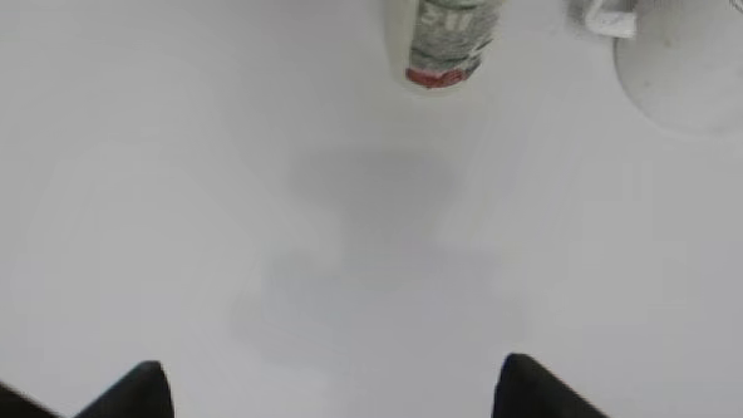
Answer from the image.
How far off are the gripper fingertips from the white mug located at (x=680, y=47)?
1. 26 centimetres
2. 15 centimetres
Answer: 1.
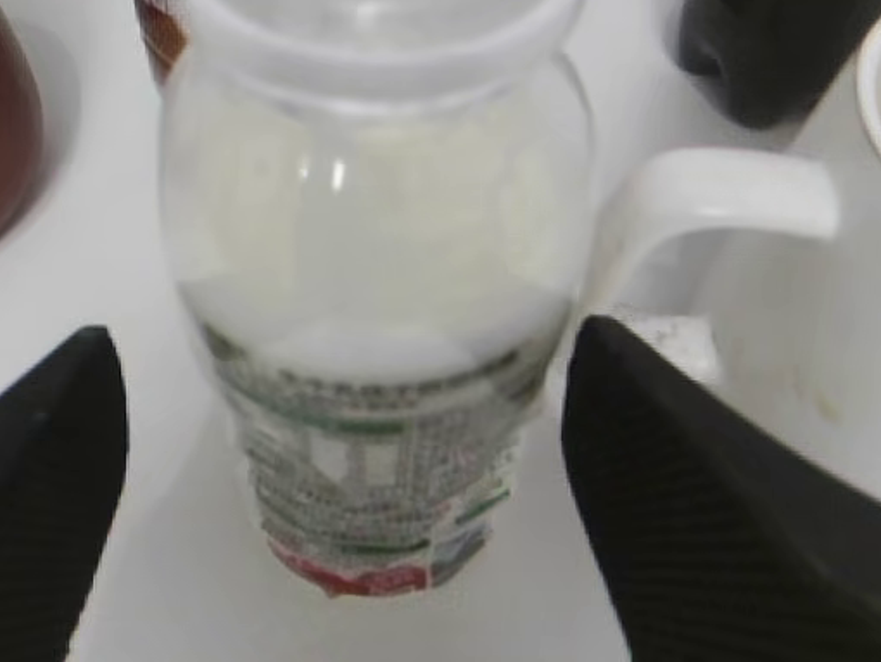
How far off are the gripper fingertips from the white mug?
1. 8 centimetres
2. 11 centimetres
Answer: 1.
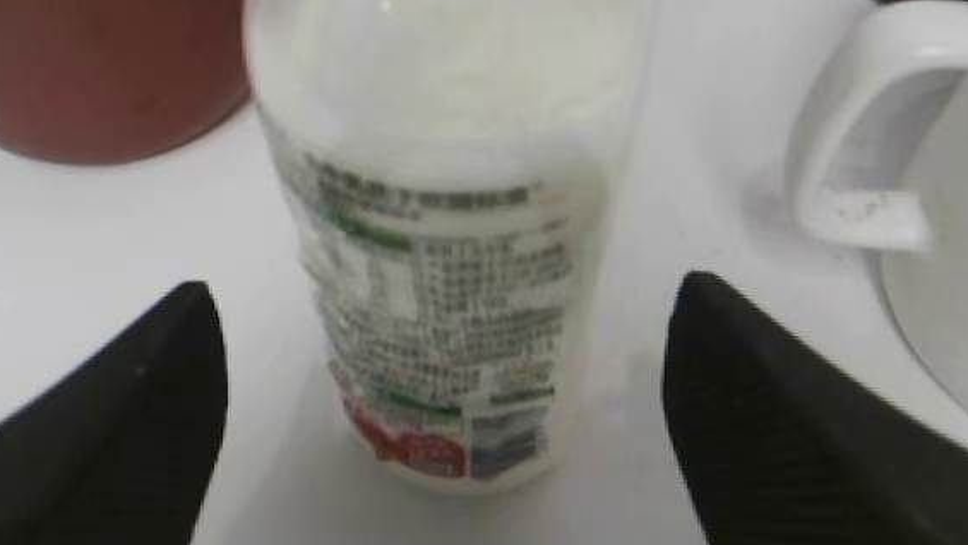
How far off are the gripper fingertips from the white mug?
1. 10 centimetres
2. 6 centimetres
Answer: 1.
